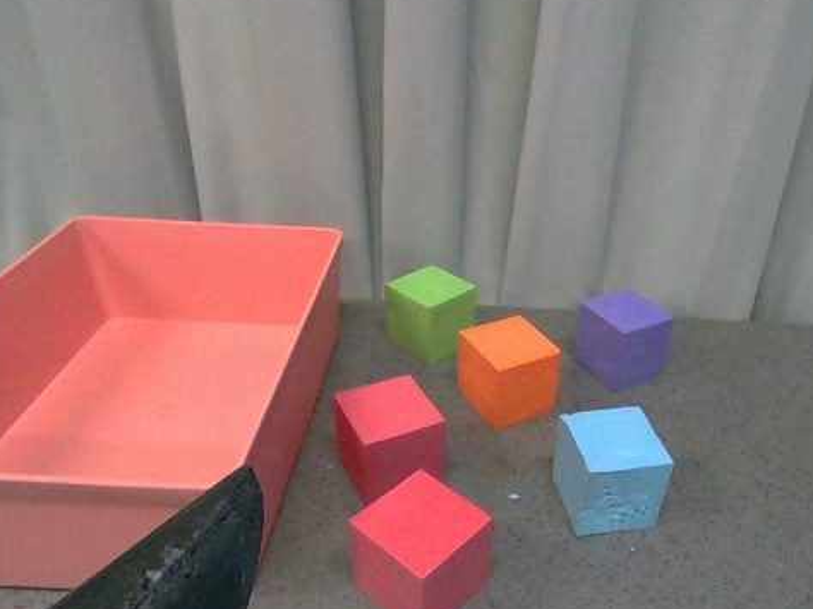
**Question:** What lateral offset separates the red cube at (390,428) from the gripper's fingertips, in cm?
**Answer:** 7 centimetres left

**Question:** In this picture, how far from the camera is the red cube at (390,428), in cm?
**Answer:** 45 centimetres

**Question:** teleop check: sideways distance from claw to the smooth block at (421,542), in cm?
**Answer:** 4 centimetres left

**Question:** Distance from the jaw tips to the smooth block at (421,542) along the approach axis, in cm?
**Answer:** 20 centimetres

**Question:** Up or down in my own frame, to aim at the smooth block at (421,542)?
**Answer:** Down

